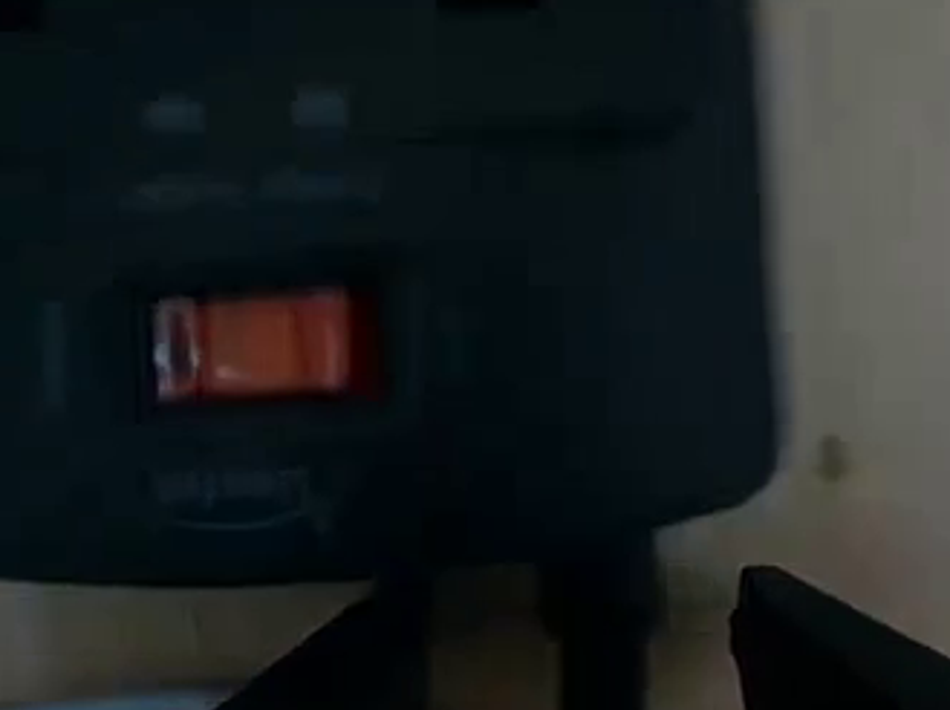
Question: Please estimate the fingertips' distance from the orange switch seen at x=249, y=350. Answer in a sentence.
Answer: The Euclidean distance from the gripper fingertips to the orange switch seen at x=249, y=350 is 4.8 centimetres.

